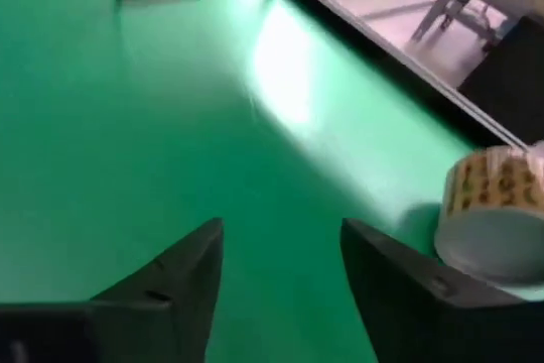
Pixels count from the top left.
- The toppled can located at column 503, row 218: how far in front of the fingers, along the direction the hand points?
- 0.066 metres
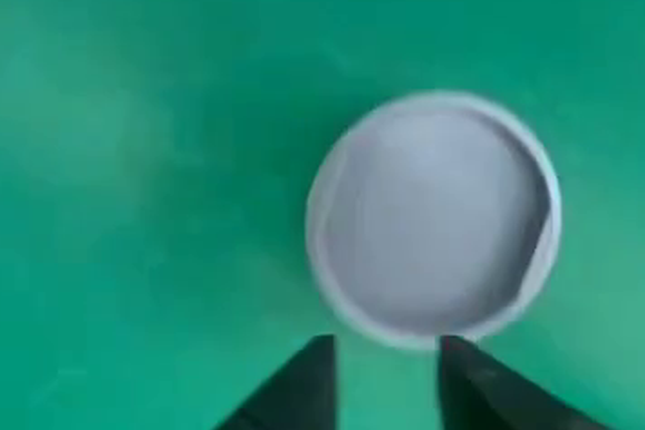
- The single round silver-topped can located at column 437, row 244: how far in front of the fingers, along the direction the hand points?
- 0.056 metres
